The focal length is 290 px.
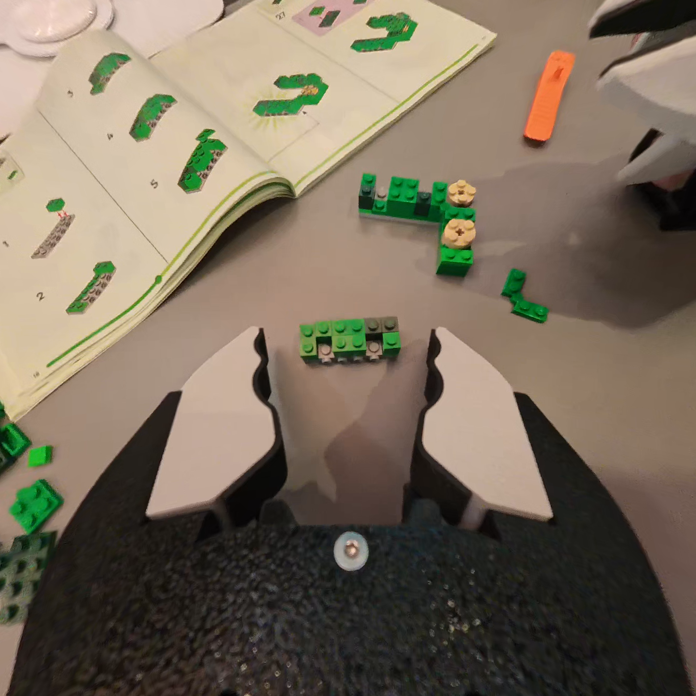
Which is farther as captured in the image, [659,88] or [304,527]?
[659,88]

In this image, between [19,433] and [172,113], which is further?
[172,113]

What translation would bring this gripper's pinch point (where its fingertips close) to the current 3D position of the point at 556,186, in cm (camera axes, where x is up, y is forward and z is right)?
(9.1, 3.5, 12.8)

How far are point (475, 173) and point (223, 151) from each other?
0.496 feet

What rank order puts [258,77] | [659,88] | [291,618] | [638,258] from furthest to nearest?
[258,77]
[638,258]
[659,88]
[291,618]

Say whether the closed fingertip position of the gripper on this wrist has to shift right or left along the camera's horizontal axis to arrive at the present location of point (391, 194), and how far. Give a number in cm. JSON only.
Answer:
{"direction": "right", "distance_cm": 2.4}

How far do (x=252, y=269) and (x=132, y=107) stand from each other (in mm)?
122

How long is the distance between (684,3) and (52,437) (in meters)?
0.283

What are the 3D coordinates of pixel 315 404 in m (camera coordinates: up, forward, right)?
(-0.028, 0.146, -0.016)

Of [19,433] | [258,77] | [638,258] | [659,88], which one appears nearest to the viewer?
[659,88]

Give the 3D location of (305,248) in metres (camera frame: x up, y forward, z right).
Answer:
(0.059, 0.172, -0.025)

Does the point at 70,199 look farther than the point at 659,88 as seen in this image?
Yes

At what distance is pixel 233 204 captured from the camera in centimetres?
15.5

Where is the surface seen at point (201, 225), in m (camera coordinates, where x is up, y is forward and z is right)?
(0.065, 0.156, -0.078)

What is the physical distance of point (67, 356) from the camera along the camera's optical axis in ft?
0.505

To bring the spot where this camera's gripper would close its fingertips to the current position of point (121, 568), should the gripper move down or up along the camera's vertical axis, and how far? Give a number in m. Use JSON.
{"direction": "down", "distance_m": 0.047}

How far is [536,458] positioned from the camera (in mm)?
70

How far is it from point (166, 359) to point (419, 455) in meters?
0.142

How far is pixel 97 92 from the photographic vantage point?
18.0 cm

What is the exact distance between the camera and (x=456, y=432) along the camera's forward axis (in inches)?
3.00

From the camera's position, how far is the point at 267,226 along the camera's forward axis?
0.583 ft

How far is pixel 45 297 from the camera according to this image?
166 millimetres

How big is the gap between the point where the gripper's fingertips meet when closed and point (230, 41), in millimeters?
259

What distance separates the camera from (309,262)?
0.169 meters

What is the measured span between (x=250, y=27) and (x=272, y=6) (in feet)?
0.098

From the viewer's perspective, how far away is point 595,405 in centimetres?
14.1

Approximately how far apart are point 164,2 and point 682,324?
436 millimetres
